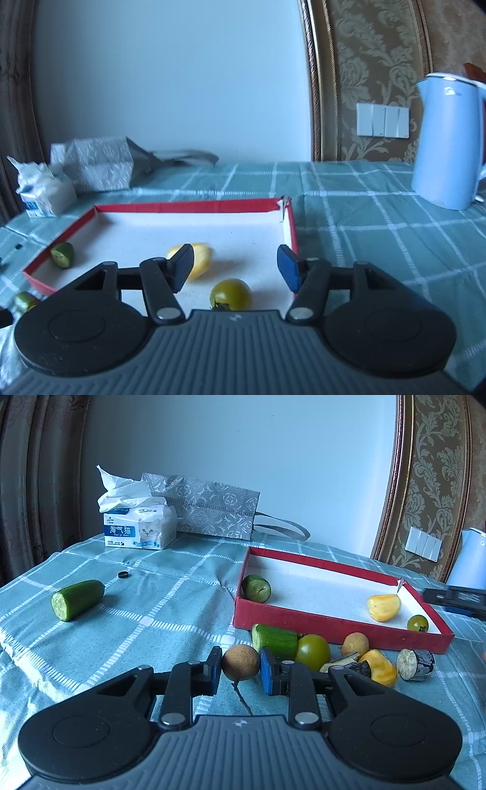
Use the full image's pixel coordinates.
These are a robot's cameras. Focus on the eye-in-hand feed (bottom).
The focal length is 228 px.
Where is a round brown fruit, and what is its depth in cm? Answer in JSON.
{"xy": [240, 661], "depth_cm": 12.9}
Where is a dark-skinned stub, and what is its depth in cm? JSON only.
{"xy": [415, 664], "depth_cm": 17.3}
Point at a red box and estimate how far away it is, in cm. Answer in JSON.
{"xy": [334, 628], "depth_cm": 21.7}
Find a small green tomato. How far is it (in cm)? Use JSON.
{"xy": [417, 623], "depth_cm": 24.4}
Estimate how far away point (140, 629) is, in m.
0.209
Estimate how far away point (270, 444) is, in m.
0.648
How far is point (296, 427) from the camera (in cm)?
60.2
